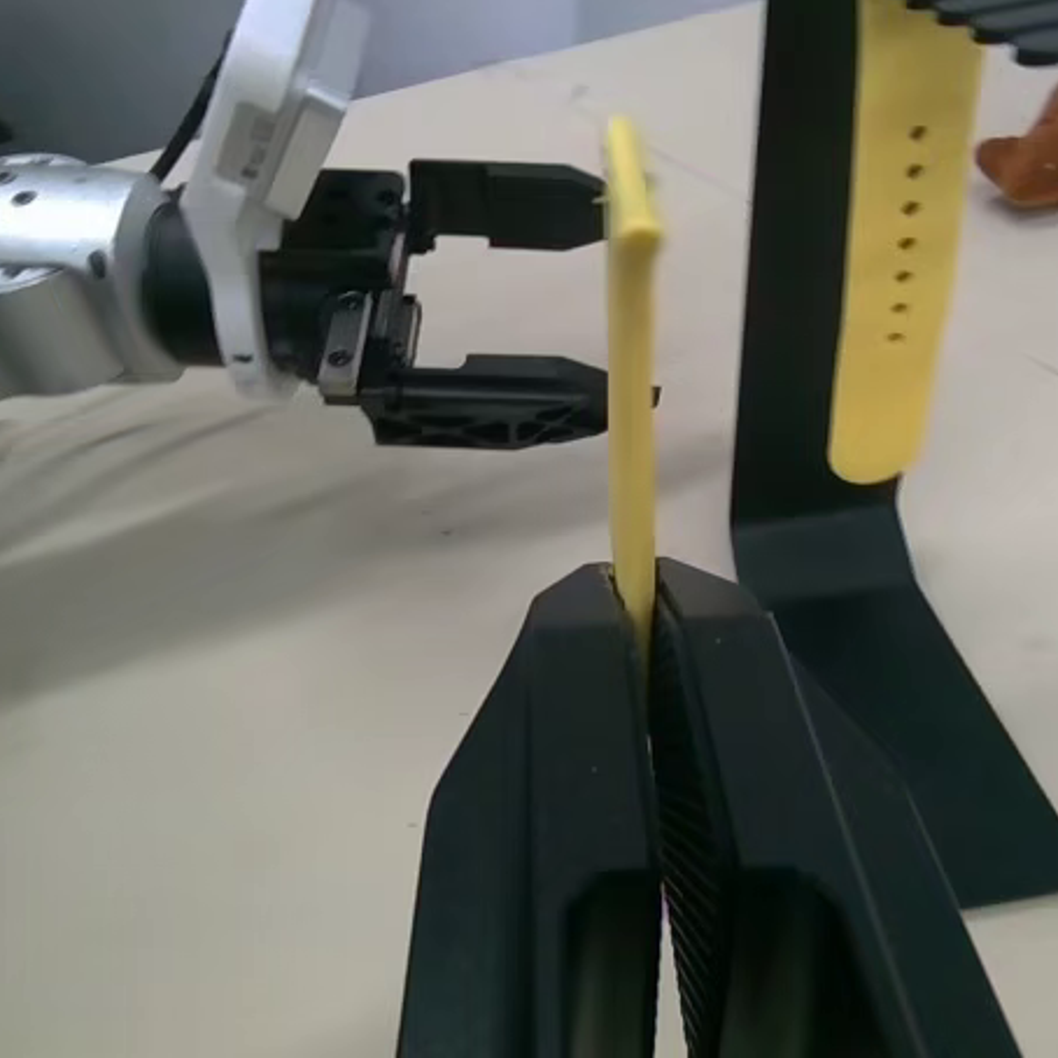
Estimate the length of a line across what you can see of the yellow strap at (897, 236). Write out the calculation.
Real span ≈ 2.2 cm
Edge pixels: (850, 233), (957, 240)
Span in the image = √((957 - 850)² + (240 - 233)²) = 107 px
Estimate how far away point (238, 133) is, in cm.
21.3
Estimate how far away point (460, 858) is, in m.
0.062
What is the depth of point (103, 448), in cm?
36.7
